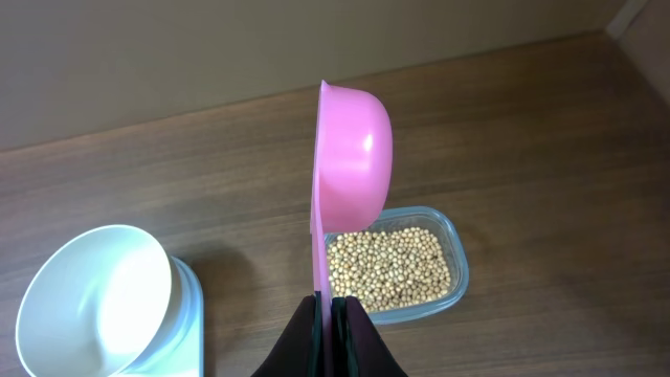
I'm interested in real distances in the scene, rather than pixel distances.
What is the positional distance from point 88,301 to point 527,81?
2.336 ft

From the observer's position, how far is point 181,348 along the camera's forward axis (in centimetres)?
40.1

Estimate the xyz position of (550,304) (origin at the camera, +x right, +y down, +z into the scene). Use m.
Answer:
(0.261, 0.139, 0.401)

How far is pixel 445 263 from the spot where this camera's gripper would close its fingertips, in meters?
0.340

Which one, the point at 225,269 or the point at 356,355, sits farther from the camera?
the point at 225,269

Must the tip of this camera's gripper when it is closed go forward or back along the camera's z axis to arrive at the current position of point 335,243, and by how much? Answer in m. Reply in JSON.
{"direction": "forward", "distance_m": 0.304}

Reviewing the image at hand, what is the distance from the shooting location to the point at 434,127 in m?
0.535

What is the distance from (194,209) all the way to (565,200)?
529mm

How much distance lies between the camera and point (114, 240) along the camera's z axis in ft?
1.332

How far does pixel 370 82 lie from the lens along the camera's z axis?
59.2 cm

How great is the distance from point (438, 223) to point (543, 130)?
10.38 inches

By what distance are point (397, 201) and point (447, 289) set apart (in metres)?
0.145

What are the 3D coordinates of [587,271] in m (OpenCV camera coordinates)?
(0.315, 0.103, 0.413)

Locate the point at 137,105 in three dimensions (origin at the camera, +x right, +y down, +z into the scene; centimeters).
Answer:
(-32.9, -14.1, 57.2)

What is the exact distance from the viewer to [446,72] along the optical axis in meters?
0.584

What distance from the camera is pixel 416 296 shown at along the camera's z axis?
38.5 centimetres

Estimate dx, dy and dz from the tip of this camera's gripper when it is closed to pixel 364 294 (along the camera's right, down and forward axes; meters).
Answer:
(0.037, 0.082, 0.275)

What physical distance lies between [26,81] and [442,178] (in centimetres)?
62.8

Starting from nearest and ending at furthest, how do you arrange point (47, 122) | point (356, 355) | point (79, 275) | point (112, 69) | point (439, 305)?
point (356, 355) → point (439, 305) → point (79, 275) → point (112, 69) → point (47, 122)

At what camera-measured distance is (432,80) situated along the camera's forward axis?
58.0cm

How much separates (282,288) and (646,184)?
510 millimetres

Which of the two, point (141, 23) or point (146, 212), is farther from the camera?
point (146, 212)

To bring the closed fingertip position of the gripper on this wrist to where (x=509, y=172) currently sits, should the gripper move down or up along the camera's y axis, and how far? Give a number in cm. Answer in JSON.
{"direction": "up", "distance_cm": 5.8}

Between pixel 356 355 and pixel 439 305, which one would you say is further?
pixel 439 305

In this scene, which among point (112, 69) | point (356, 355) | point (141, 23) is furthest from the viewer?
point (112, 69)

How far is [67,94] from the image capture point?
529 mm

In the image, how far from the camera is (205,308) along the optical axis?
0.442 metres
